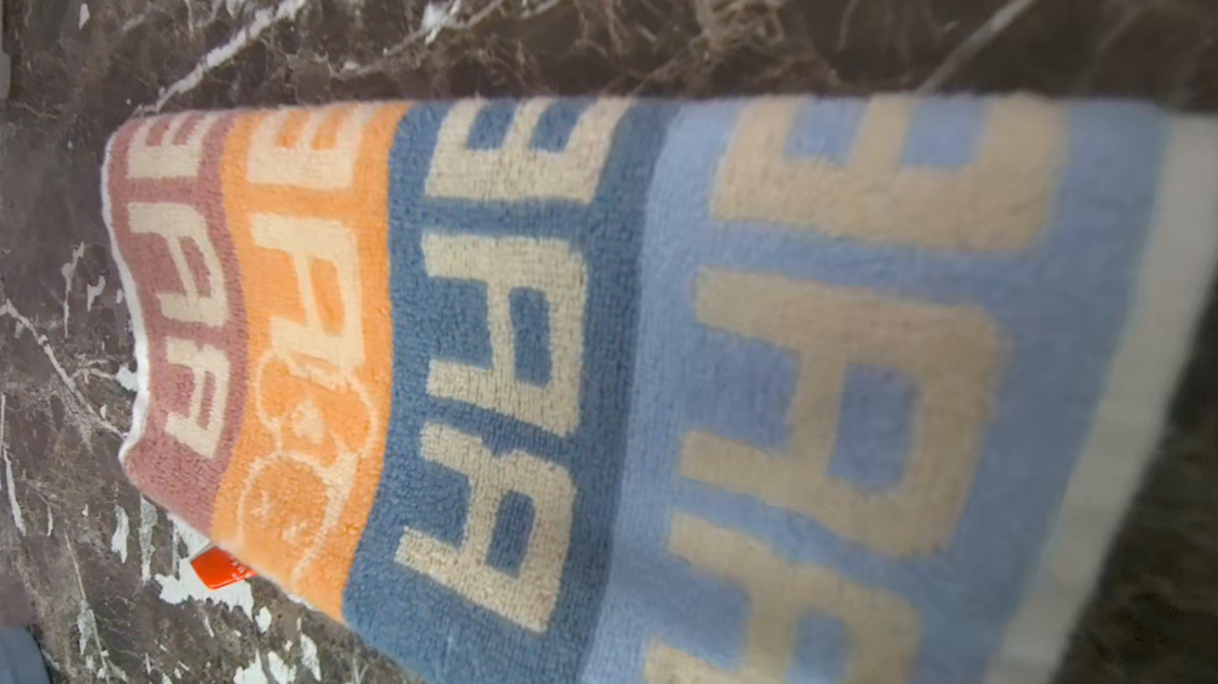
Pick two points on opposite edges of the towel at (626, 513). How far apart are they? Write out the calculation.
Physical span ≈ 23.4 cm
Endpoints: (179, 517), (1124, 510)
Span in the image = sqrt((1124 - 179)^2 + (517 - 510)^2) = 945 px
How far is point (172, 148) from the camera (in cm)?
17.9
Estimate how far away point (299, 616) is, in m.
0.20
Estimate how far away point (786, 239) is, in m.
0.09
